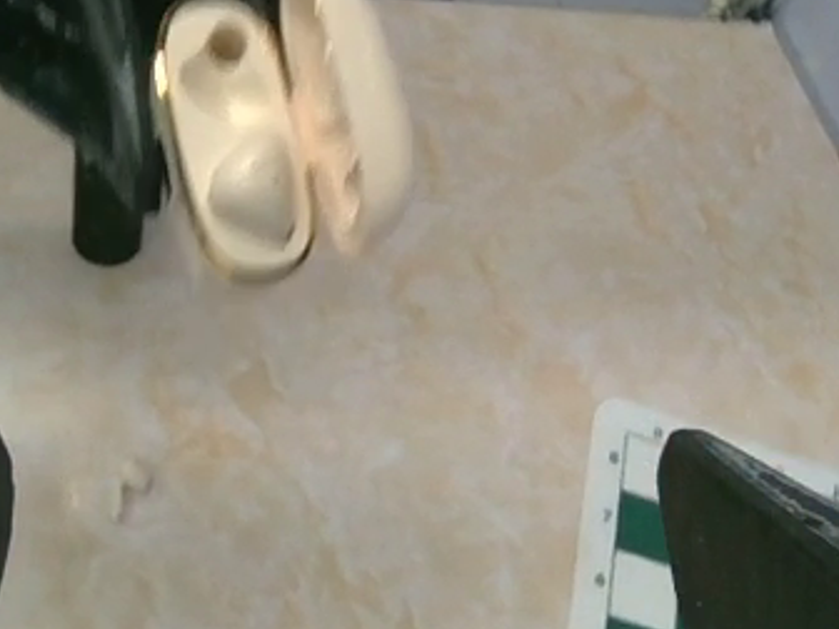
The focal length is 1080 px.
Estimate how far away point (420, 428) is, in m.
0.589
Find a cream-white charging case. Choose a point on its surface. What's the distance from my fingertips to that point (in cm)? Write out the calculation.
Where the fingertips would meet: pixel (336, 456), depth ≈ 14.9 cm
Cream-white charging case: pixel (280, 101), depth ≈ 19.5 cm
Ahead = object depth − fingertip depth = 19.5 − 14.9 = 4.6 cm
Right of the fingertips ≈ -1.1 cm
Down from the fingertips ≈ -5.8 cm
Distance = √(ahead² + right² + down²) = √(4.6² + (-1.1)² + (-5.8)²) = 7.5 cm
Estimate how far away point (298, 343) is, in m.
0.603
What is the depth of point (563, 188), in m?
0.717
